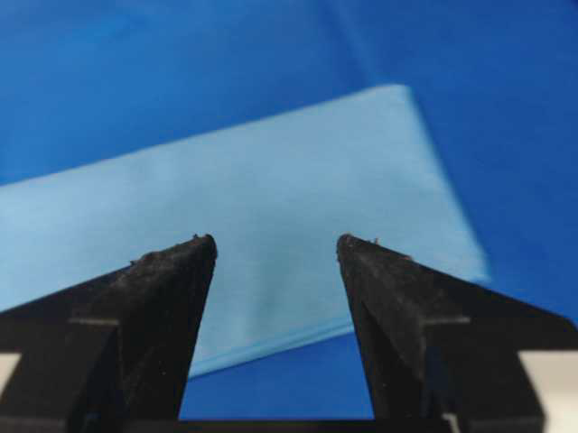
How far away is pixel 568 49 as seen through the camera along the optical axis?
0.382 metres

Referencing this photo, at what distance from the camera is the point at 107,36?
398mm

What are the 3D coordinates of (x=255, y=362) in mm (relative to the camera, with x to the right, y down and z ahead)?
(-16, 74, 315)

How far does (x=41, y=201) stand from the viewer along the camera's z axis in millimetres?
352

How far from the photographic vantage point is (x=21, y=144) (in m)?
0.371

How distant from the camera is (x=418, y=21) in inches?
15.59

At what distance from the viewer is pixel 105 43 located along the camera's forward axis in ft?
1.300

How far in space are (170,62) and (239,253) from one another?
0.481ft

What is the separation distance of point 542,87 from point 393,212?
0.434 ft

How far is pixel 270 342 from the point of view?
310mm

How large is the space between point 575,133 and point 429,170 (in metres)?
0.093

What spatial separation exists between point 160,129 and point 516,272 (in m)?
0.227

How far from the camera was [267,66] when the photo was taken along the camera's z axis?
1.265 ft

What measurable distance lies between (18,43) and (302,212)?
23.4cm

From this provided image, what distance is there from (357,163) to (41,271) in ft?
0.635

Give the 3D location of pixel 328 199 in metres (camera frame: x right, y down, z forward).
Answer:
(0.025, -0.015, 0.342)

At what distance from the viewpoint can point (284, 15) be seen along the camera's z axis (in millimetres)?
400

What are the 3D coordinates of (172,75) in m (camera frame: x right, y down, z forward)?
(-0.074, -0.099, 0.385)
